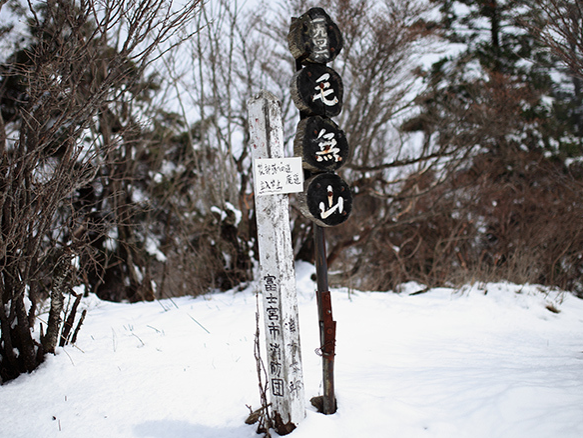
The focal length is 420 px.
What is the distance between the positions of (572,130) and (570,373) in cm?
1330

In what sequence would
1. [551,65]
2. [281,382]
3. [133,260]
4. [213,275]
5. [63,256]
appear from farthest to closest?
[133,260], [213,275], [551,65], [63,256], [281,382]

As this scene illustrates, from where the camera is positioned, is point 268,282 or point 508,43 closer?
point 268,282

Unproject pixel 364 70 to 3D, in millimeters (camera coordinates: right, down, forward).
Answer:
(1360, -2771, 7856)

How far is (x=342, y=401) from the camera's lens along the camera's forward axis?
9.13ft

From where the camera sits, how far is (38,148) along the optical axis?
8.70 feet

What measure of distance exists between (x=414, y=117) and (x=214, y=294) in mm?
6438

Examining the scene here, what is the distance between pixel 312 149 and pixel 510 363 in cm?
263

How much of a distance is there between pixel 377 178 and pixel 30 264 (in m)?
6.84

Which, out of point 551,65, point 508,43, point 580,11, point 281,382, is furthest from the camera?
point 508,43

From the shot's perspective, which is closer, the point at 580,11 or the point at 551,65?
the point at 580,11

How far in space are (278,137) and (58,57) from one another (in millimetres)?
1597

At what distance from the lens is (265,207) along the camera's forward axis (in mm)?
2456

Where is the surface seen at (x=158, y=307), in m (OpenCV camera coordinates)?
(-1.87, 1.23, 5.90)

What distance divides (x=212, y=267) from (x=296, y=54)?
551cm

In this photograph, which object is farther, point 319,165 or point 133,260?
point 133,260

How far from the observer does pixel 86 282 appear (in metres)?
5.33

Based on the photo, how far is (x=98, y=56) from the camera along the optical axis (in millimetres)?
3559

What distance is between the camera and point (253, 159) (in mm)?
2446

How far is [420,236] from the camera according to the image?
1216cm

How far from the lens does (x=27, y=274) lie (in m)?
2.95

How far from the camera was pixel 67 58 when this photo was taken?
2660 millimetres

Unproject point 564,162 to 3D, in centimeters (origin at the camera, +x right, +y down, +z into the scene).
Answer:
(794, -166, 1258)
